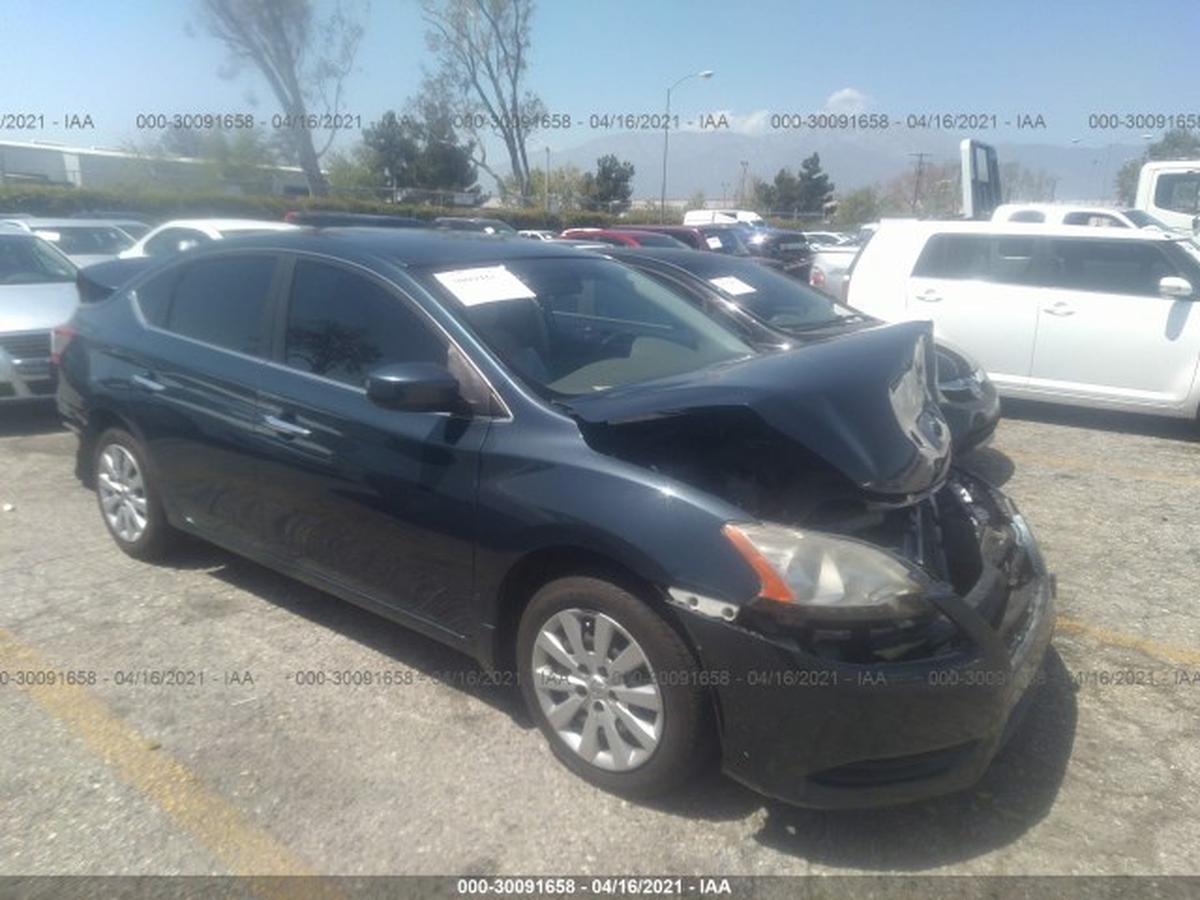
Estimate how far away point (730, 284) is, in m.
6.822
